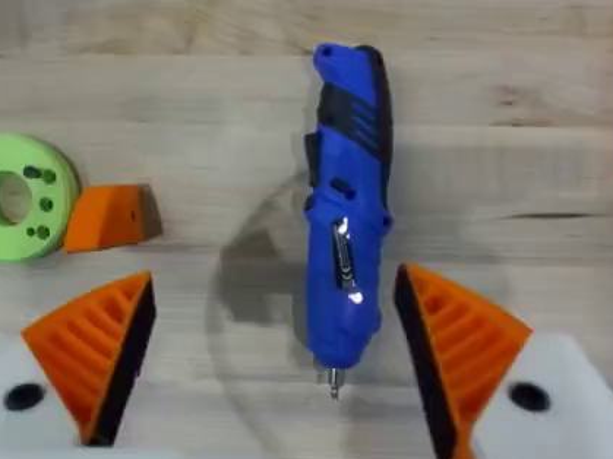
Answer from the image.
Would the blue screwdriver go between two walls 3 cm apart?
no
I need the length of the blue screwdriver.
19.7 cm
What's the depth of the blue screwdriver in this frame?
32.5 cm
